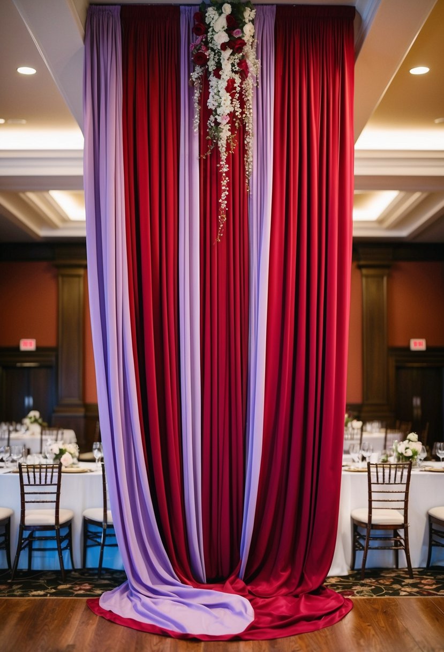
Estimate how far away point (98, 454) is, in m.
6.895
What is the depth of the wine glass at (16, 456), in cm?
684.8
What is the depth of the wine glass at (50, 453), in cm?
693.0
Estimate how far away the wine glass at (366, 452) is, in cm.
682.8
